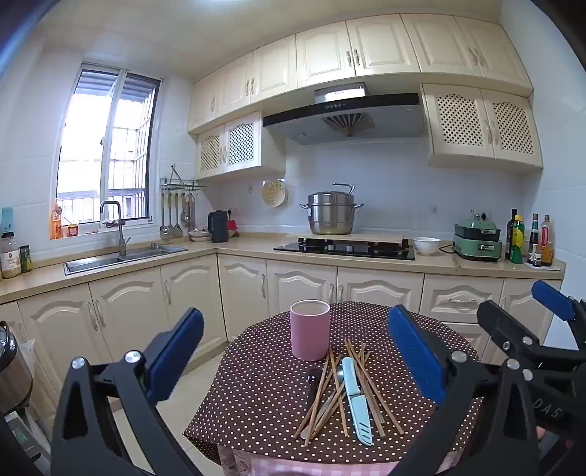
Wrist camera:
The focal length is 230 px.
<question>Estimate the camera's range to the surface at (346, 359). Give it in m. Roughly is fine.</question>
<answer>about 0.37 m</answer>
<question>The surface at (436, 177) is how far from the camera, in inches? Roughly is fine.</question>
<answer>about 47 in</answer>
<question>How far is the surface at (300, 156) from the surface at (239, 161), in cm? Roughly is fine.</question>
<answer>about 47 cm</answer>
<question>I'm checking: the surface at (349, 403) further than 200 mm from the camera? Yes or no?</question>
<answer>yes</answer>
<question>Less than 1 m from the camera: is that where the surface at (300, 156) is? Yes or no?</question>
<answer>no</answer>
